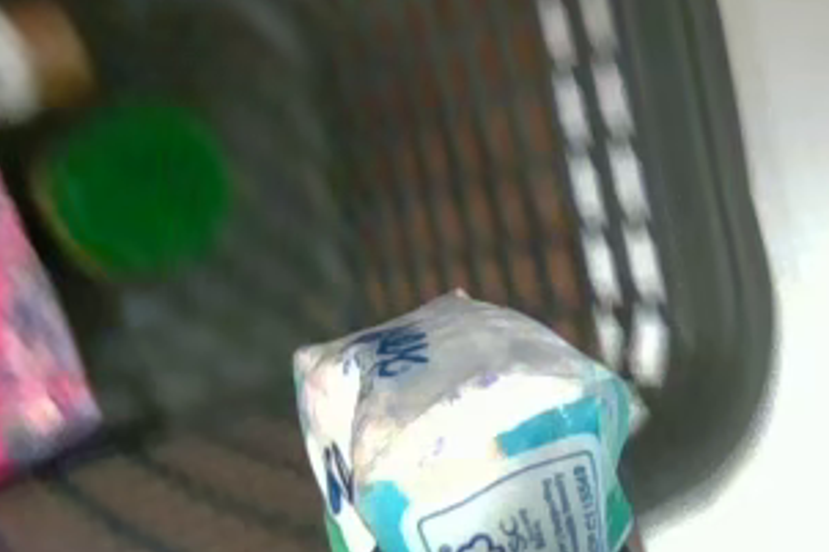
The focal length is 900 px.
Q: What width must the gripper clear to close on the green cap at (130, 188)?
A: ~75mm
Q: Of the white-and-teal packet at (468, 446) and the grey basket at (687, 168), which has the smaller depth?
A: The white-and-teal packet
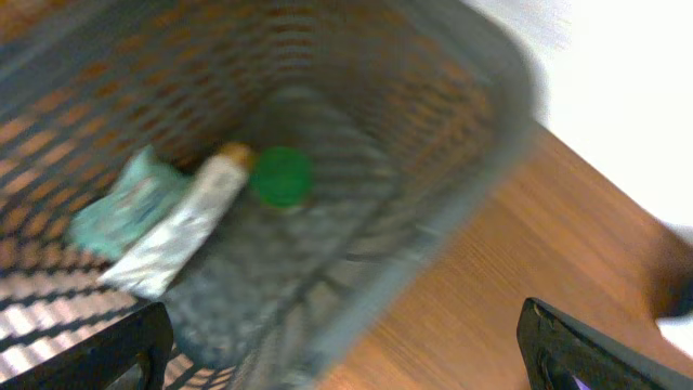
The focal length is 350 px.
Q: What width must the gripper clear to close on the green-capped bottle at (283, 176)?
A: ~70mm
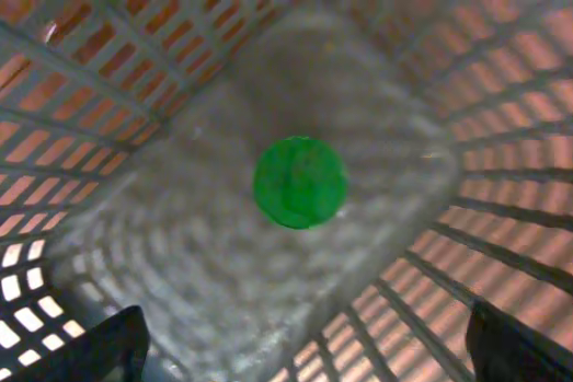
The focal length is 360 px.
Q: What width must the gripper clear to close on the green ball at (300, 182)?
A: ~66mm
